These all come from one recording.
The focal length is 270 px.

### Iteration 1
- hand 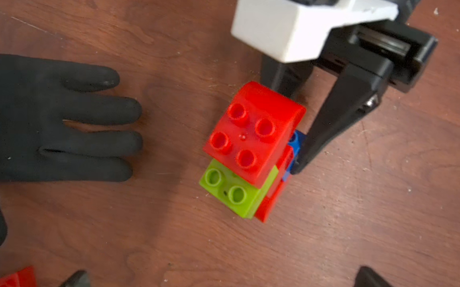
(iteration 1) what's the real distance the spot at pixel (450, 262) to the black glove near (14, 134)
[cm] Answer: ~39 centimetres

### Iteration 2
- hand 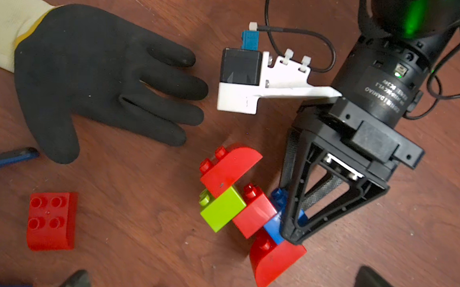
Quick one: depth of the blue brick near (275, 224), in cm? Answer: ~22 centimetres
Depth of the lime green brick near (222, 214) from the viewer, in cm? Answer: ~22 centimetres
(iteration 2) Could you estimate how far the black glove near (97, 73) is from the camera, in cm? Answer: ~25 centimetres
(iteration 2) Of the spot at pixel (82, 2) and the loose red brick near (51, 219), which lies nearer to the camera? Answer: The loose red brick near (51, 219)
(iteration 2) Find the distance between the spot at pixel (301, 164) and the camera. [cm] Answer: ~19 centimetres
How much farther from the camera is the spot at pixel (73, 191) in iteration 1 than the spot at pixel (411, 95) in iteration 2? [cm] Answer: 5 centimetres
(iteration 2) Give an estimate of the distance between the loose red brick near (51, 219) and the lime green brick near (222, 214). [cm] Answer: ~15 centimetres
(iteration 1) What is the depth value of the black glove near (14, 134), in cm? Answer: ~21 centimetres
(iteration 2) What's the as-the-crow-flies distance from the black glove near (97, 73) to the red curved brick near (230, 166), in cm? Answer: ~15 centimetres
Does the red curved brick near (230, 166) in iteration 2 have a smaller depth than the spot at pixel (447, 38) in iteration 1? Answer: Yes
